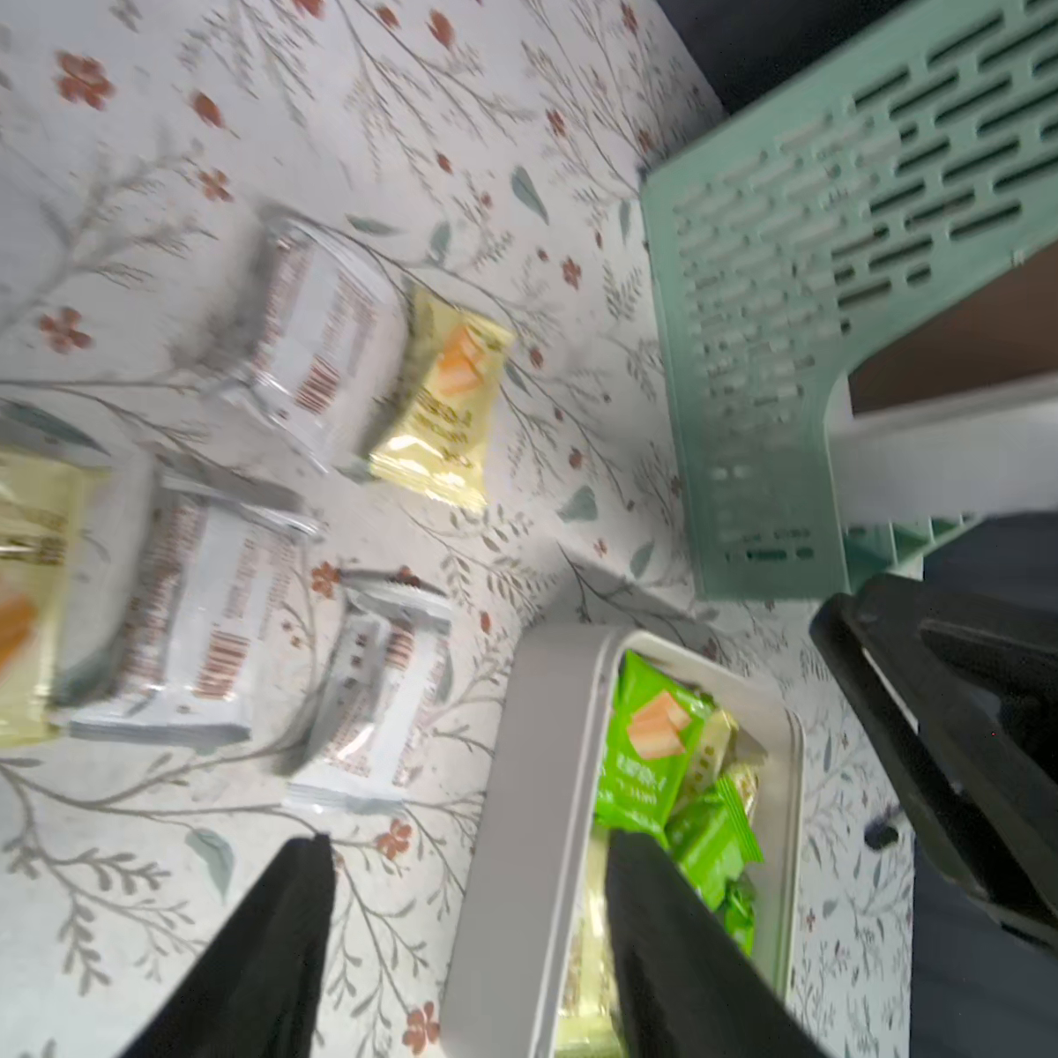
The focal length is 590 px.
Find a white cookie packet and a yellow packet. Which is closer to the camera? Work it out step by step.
White cookie packet: pixel (389, 666), depth ≈ 22.1 cm
Yellow packet: pixel (430, 453), depth ≈ 24.5 cm
Compare the depths: 22.1 < 24.5
Answer: white cookie packet
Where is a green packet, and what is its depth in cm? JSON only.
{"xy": [712, 843], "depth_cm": 29.8}
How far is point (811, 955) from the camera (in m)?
0.45
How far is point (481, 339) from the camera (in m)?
0.27
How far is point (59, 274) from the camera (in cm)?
18.5
